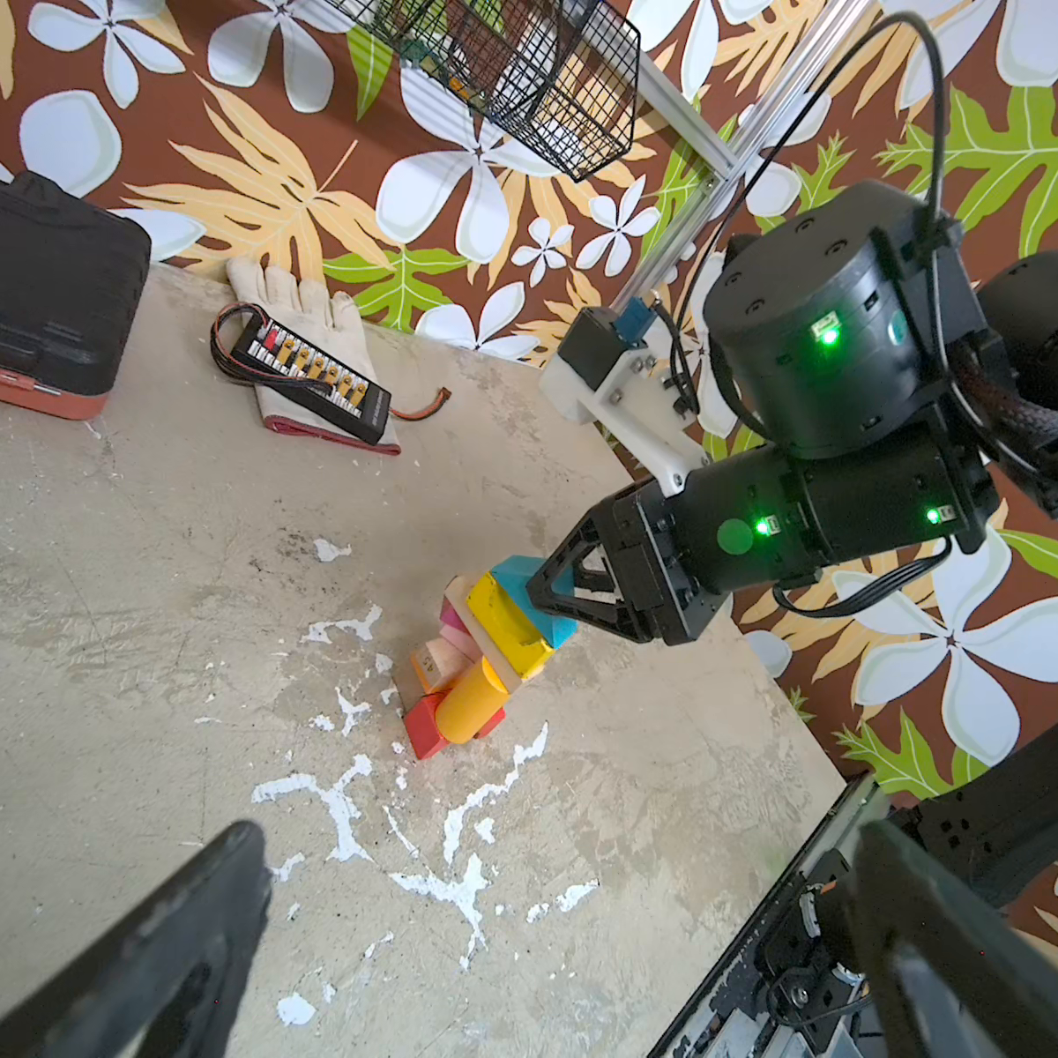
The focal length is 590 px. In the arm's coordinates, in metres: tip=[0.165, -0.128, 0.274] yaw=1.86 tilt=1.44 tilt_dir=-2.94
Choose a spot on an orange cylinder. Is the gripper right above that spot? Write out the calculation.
Orange cylinder: pixel (472, 703)
Where the gripper would land: below the picture
Gap right in the picture ~ 0.075 m
Gap up in the picture ~ 0.190 m
Picture right, in the arm's axes = (cos(yaw), sin(yaw)) = (cos(1.86), sin(1.86)) = (-0.285, 0.958)
Picture up, in the arm's axes = (-sin(yaw), cos(yaw)) = (-0.958, -0.285)
Move = gap right * picture right + gap up * picture up = 0.075 * (-0.285, 0.958) + 0.190 * (-0.958, -0.285) = (-0.203, 0.018) m
New position = tip + move = (0.165, -0.128) + (-0.203, 0.018) = (-0.038, -0.110) m
Length of the move = sqrt((-0.203)**2 + 0.018**2) = 0.204 m
Lined up (within 0.02 m)? 0.204 >= 0.02, so no
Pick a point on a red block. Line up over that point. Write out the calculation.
Red block: pixel (428, 729)
Where the gripper would land: below the picture
Gap right in the picture ~ 0.068 m
Gap up in the picture ~ 0.197 m
Picture right, in the arm's axes = (cos(yaw), sin(yaw)) = (cos(1.86), sin(1.86)) = (-0.285, 0.958)
Picture up, in the arm's axes = (-sin(yaw), cos(yaw)) = (-0.958, -0.285)
Move = gap right * picture right + gap up * picture up = 0.068 * (-0.285, 0.958) + 0.197 * (-0.958, -0.285) = (-0.208, 0.009) m
New position = tip + move = (0.165, -0.128) + (-0.208, 0.009) = (-0.043, -0.119) m
Length of the move = sqrt((-0.208)**2 + 0.009**2) = 0.208 m
Lined up before the move (within 0.02 m)? 0.208 >= 0.02, so no
